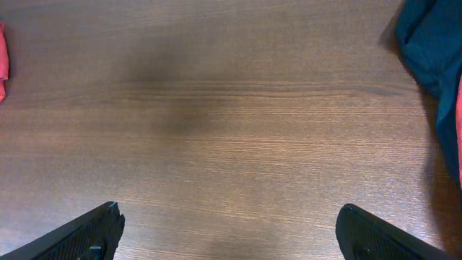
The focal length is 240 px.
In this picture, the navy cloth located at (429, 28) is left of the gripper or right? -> Should be right.
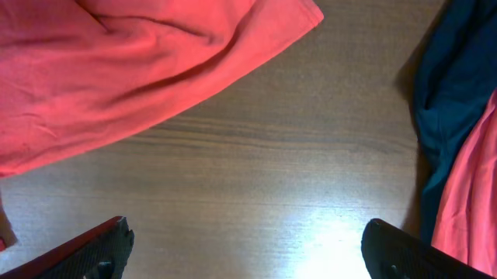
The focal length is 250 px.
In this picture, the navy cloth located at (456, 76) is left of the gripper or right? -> Should be right.
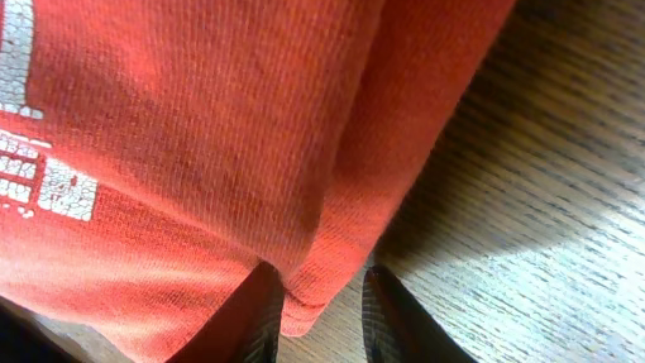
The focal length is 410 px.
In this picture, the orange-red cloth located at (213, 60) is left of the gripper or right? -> Should be left.
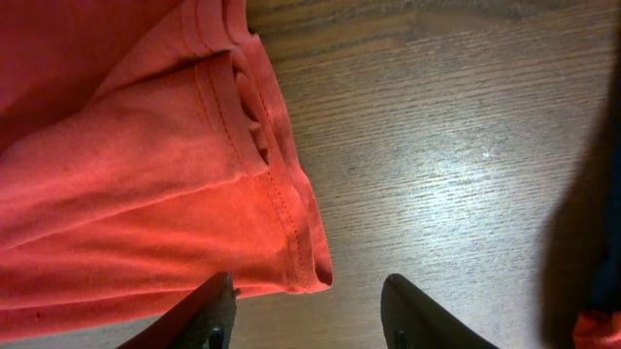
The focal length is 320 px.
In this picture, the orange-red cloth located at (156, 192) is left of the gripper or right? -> Should be left.
